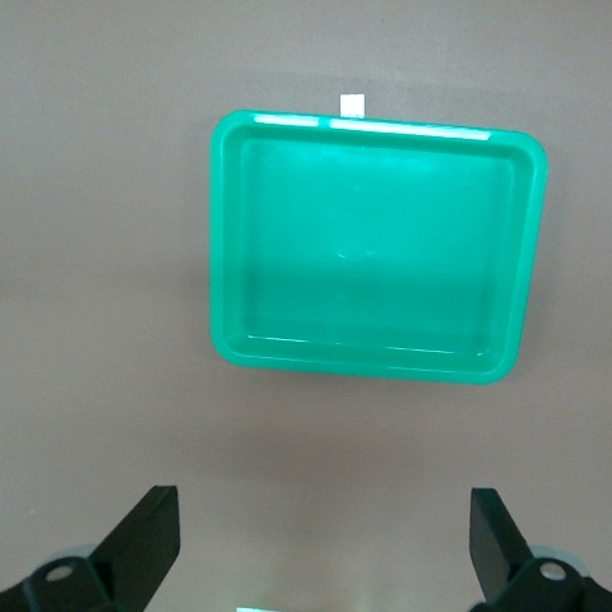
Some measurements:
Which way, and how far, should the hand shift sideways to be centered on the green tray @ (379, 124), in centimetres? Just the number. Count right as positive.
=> 3.1
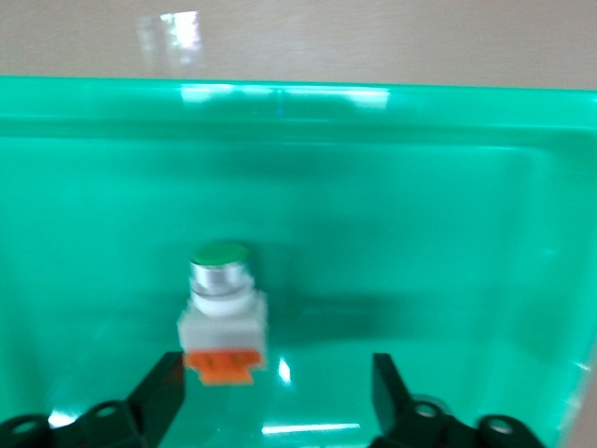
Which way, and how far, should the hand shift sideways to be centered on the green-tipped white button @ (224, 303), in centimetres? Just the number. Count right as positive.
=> -2.3
